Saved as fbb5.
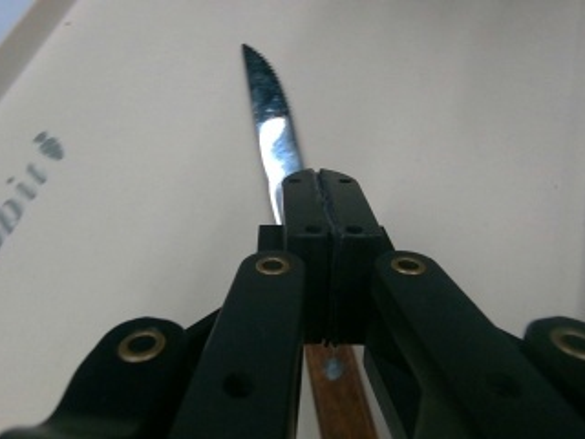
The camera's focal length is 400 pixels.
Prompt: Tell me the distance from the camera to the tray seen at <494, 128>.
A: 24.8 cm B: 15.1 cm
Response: B

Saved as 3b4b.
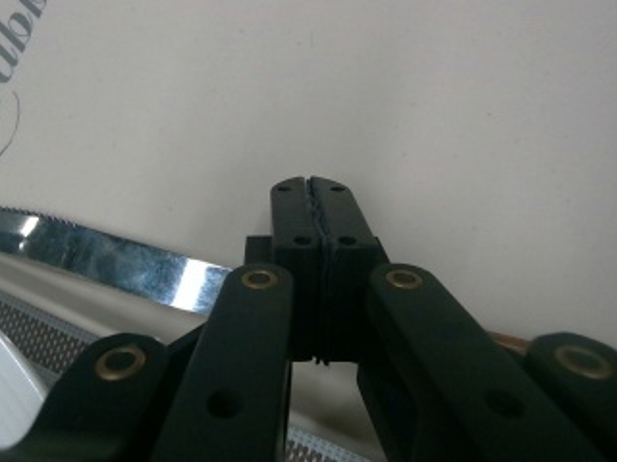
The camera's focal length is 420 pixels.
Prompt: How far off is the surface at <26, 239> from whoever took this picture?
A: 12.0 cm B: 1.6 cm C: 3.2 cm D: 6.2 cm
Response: A

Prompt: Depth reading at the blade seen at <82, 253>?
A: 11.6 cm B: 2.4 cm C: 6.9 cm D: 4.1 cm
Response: A

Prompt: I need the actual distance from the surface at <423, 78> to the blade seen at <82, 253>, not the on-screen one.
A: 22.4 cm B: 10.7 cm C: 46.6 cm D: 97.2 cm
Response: B

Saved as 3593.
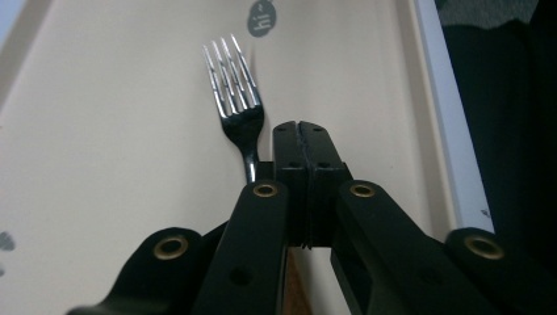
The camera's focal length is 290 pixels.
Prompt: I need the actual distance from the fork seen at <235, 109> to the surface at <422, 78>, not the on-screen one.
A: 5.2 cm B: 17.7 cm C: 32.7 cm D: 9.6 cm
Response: D

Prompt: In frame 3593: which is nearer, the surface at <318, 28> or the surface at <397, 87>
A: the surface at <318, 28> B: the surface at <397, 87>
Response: B

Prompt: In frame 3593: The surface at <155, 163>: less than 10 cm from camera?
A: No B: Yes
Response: A

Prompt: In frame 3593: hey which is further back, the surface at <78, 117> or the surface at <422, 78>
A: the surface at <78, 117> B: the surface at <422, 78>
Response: A

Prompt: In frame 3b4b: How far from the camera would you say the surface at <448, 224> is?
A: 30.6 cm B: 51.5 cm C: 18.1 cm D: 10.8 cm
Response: D

